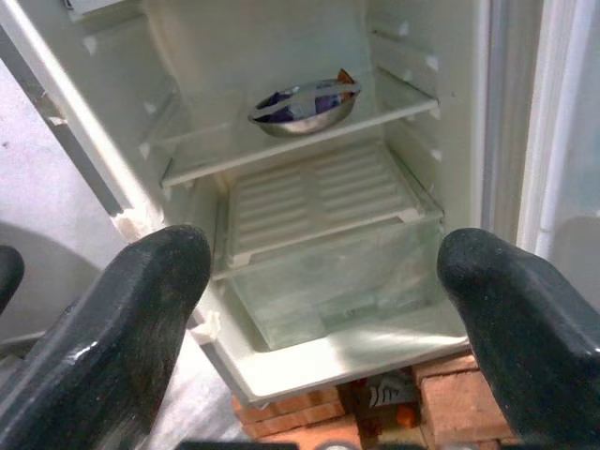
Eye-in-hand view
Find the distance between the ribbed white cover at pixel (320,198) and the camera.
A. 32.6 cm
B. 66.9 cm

B. 66.9 cm

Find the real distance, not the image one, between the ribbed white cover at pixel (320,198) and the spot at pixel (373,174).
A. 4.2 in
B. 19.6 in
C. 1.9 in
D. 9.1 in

A. 4.2 in

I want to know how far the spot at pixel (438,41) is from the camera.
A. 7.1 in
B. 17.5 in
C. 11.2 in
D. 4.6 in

B. 17.5 in

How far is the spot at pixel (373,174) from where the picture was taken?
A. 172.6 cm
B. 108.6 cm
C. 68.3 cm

C. 68.3 cm

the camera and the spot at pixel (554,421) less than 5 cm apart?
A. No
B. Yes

A. No

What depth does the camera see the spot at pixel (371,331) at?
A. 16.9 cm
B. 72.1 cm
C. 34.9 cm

B. 72.1 cm

